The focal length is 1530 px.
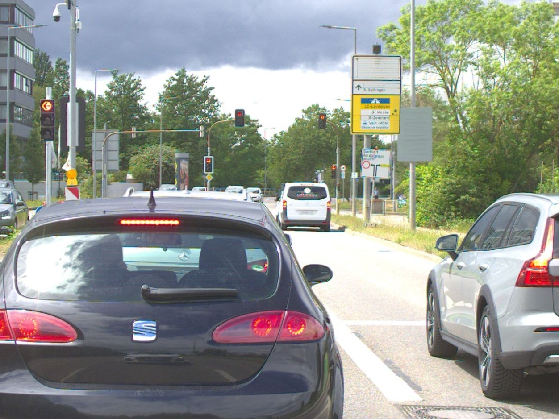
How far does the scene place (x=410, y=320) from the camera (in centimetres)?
1805

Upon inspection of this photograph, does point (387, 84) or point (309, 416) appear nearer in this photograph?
point (309, 416)

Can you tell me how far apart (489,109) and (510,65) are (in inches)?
101

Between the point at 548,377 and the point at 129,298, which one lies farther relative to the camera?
the point at 548,377

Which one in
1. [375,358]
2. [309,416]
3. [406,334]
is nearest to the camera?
[309,416]

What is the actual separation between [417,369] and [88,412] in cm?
713

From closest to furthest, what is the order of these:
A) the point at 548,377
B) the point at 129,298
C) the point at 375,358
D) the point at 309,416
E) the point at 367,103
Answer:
the point at 309,416 < the point at 129,298 < the point at 548,377 < the point at 375,358 < the point at 367,103

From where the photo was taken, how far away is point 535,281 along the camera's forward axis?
34.1 ft

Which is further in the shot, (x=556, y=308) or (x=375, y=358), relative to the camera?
(x=375, y=358)

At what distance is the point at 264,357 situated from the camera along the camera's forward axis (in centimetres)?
637

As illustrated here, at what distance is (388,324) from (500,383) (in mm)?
6317

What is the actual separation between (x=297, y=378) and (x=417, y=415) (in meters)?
4.13

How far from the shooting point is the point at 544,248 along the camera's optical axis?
1048 cm

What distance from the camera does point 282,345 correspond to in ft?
20.9

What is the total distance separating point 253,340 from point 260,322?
9 centimetres

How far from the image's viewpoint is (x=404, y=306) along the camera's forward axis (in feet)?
66.2

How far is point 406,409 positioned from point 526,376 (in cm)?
85

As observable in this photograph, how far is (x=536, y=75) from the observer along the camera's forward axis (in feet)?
263

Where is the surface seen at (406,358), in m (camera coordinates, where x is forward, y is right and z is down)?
(13.85, 1.14, 1.34)

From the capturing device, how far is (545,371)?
33.8 feet

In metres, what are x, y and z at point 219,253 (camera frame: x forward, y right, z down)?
(6.54, -0.26, 0.19)

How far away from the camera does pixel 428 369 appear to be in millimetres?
13186

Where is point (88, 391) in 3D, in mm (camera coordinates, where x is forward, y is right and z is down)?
(6256, -786, 741)
